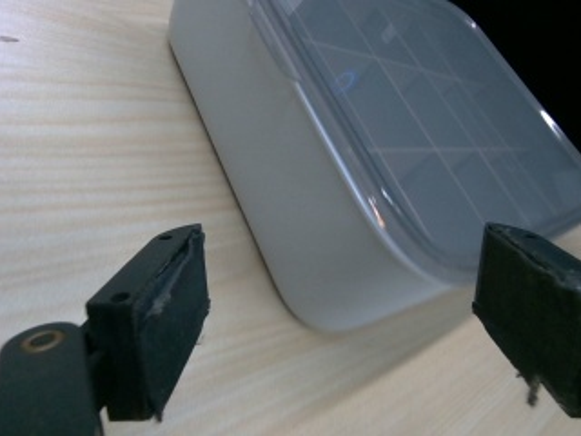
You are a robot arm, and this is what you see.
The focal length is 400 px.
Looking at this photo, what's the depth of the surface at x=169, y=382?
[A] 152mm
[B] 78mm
[B]
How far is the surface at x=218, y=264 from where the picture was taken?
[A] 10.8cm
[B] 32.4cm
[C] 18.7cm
[C]
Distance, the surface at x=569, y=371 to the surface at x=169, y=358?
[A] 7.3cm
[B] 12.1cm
[A]
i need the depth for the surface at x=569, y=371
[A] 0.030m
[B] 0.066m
[B]
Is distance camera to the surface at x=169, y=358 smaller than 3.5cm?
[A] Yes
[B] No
[B]
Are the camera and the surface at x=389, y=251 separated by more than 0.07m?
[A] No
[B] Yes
[B]
